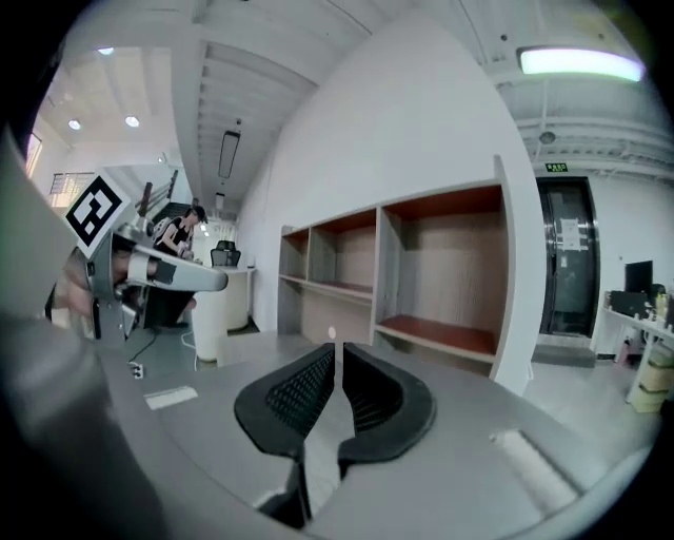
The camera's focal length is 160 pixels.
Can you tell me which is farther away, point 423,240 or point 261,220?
Point 261,220
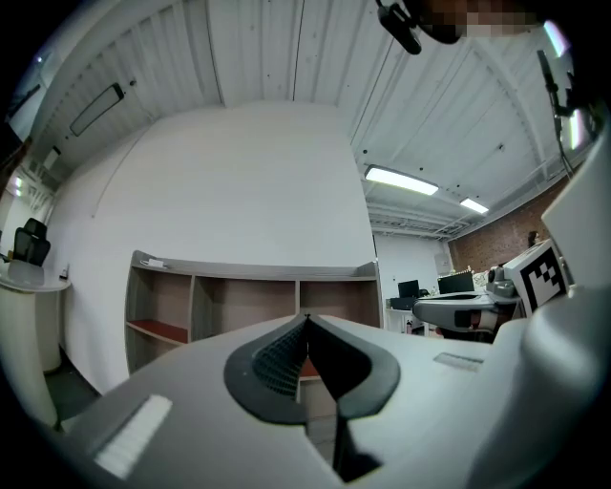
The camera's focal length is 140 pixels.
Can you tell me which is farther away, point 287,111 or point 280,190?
Point 287,111
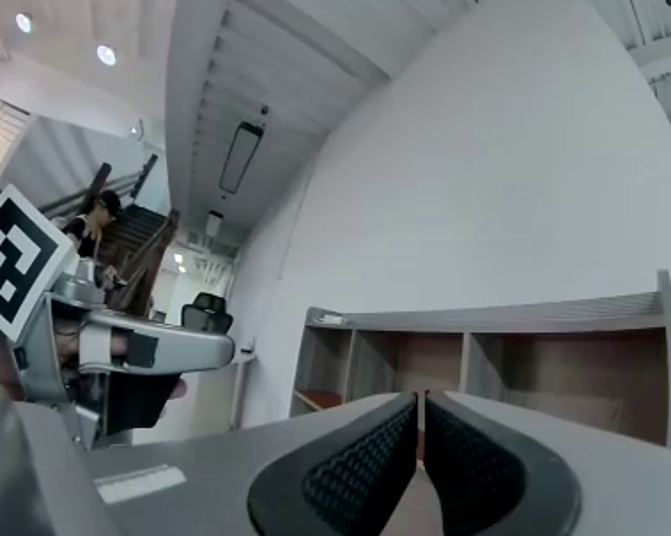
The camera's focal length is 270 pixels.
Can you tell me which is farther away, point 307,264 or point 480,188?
Point 307,264
